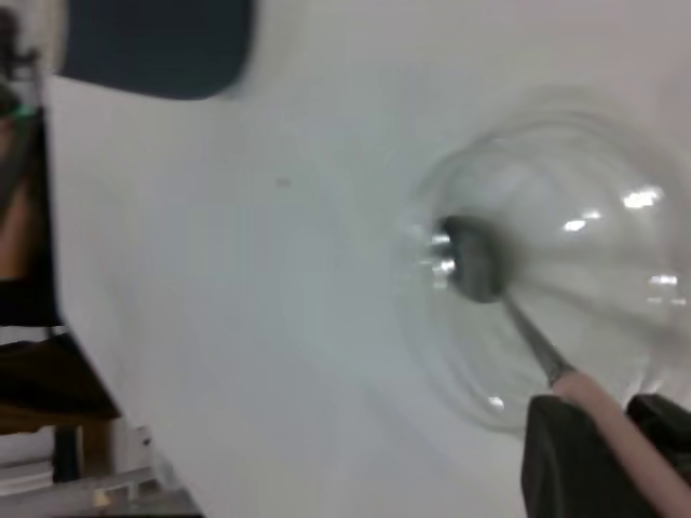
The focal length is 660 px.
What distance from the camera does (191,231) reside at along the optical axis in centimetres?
41.8

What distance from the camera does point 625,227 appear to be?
15.8cm

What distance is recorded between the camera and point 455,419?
21.7 centimetres

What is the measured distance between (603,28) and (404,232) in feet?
0.308

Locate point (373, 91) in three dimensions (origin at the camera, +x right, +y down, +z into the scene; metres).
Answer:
(0.012, -0.063, 0.239)

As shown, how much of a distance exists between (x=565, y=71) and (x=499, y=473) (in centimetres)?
11.8

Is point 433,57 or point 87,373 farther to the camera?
point 87,373

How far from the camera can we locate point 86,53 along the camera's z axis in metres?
0.292

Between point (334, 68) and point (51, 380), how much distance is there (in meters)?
1.915

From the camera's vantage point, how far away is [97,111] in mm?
600

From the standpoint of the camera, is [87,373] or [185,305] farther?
[87,373]

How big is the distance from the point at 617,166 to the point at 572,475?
0.089 metres

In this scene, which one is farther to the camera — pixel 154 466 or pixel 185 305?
pixel 154 466

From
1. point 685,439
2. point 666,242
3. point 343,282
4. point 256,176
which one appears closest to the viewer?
point 685,439

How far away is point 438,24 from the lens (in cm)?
20.6

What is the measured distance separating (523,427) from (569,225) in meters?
0.062

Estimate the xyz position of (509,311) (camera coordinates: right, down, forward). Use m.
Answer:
(0.049, 0.014, 0.191)

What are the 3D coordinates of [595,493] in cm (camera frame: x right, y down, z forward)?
(3.5, 3.1, 9.1)

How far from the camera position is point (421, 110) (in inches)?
8.54

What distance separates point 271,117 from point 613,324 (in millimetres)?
194

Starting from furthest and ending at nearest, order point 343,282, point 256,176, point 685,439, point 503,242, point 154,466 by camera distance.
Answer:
point 154,466
point 256,176
point 343,282
point 503,242
point 685,439

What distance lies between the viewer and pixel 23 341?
80.47 inches

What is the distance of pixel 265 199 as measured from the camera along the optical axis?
1.058ft
